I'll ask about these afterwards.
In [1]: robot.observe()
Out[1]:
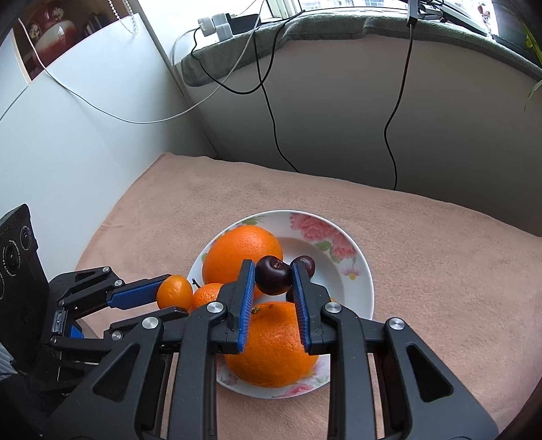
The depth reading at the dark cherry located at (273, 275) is 117 mm.
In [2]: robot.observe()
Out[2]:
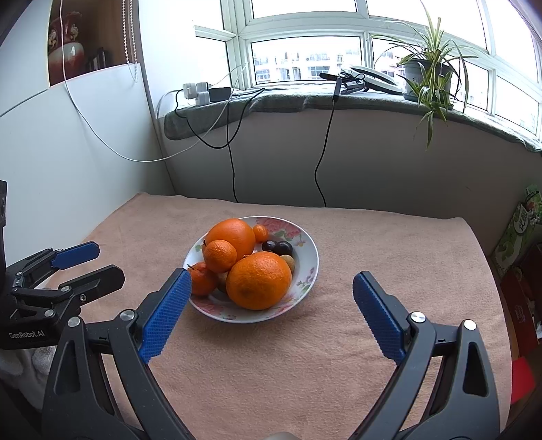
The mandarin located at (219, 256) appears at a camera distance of 213 mm.
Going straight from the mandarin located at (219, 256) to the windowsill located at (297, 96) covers 374 mm.
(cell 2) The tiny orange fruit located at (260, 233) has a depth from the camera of 301 mm.
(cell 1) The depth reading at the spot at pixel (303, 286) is 94 mm.
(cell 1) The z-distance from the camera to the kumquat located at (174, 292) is 118 mm.
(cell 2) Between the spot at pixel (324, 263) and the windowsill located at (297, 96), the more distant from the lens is the windowsill located at (297, 96).
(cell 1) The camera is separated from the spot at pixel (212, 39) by 357 mm.
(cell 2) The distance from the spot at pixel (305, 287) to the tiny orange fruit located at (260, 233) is 109 mm.
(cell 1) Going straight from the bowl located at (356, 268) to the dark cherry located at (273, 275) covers 83 mm.
